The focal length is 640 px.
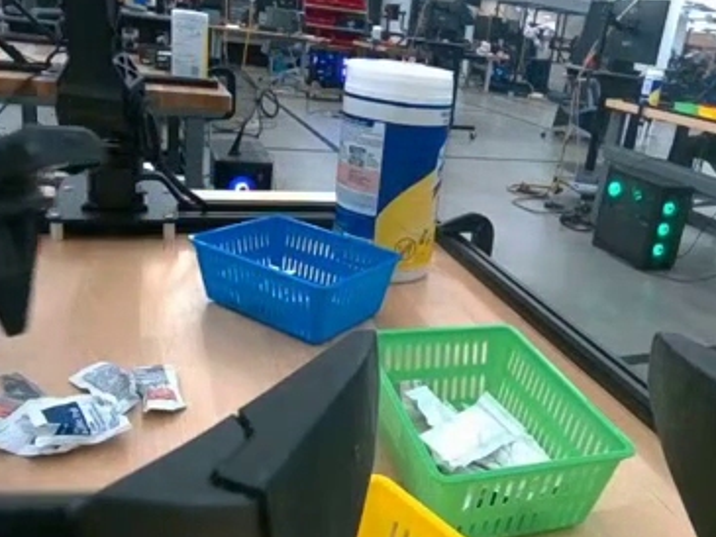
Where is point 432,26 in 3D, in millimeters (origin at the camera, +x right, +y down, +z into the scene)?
(501, -1614, 4201)

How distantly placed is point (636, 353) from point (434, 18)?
2871 mm

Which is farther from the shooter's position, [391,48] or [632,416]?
[391,48]

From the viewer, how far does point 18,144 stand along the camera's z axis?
35.5 cm

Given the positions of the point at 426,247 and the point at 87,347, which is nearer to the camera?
the point at 87,347

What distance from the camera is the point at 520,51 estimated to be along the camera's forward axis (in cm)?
434.1

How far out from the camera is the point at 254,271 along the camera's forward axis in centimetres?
54.5

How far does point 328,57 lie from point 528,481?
412.5cm

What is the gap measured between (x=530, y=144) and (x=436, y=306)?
4.281m

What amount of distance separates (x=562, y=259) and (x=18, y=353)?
2.751m

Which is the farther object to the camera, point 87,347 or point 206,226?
point 206,226

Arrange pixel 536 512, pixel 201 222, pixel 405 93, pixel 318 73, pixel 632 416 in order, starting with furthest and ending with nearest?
pixel 318 73 → pixel 201 222 → pixel 405 93 → pixel 632 416 → pixel 536 512

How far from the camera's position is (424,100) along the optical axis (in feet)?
1.969

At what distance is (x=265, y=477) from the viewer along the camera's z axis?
64 millimetres

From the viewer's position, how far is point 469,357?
443 millimetres

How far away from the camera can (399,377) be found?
43.1cm

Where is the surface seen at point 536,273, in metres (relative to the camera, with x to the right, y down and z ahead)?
(0.797, 0.021, 2.768)

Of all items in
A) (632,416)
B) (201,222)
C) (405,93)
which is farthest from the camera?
(201,222)

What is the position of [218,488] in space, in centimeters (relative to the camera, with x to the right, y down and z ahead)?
(-1.3, 2.1, 6.2)

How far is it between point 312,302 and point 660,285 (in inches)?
104.20

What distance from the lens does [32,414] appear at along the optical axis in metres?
0.409

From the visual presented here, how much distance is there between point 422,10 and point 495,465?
420.7 centimetres

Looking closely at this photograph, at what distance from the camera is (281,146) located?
11.571 ft
